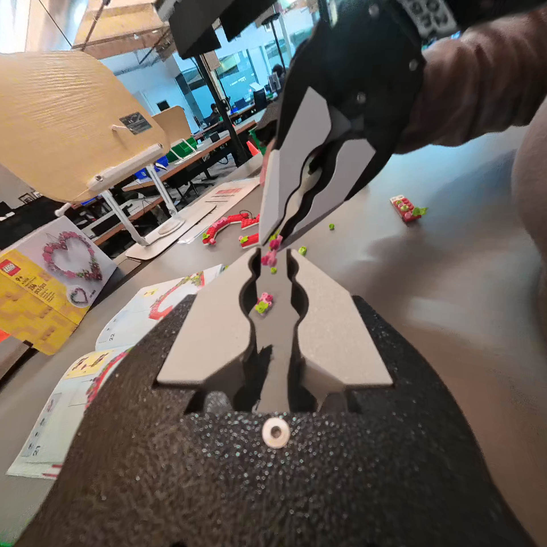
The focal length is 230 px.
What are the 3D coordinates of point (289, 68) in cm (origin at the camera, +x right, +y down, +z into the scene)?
(0.9, -12.1, 13.6)

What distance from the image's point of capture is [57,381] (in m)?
0.30

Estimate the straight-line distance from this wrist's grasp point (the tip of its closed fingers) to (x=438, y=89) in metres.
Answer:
0.20

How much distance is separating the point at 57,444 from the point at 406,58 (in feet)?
1.36

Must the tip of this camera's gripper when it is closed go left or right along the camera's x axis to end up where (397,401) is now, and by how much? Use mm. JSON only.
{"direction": "right", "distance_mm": 32}

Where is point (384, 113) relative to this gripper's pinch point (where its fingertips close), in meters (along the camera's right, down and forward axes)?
(0.074, -0.092, 0.001)

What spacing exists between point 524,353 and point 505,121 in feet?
0.71

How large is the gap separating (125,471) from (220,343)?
3.6 centimetres

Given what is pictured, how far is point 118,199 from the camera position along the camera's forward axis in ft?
10.60

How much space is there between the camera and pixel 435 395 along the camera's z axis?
0.199 feet

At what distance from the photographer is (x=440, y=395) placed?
0.06 metres

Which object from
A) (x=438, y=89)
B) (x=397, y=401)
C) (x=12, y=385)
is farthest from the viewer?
(x=12, y=385)

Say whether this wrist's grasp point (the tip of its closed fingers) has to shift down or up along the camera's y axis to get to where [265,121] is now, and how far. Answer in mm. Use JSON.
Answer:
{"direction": "up", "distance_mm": 95}

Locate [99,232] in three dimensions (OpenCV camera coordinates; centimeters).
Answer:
(-112.2, -26.7, 147.6)

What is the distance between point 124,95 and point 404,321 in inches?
28.70

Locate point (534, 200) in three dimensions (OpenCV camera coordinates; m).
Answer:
(0.147, -0.041, 0.130)

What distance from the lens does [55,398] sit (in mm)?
252

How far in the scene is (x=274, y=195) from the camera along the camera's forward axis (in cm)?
15.6

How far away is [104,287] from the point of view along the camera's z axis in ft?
1.55

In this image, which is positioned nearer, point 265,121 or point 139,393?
point 139,393

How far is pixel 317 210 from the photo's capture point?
0.17 metres

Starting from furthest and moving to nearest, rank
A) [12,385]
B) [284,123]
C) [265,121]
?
[12,385] → [265,121] → [284,123]

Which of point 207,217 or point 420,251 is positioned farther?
point 207,217

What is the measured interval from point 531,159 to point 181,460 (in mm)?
210

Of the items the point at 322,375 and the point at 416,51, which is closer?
the point at 322,375

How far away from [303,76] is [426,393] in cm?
16.9

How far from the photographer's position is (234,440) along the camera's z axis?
0.05m
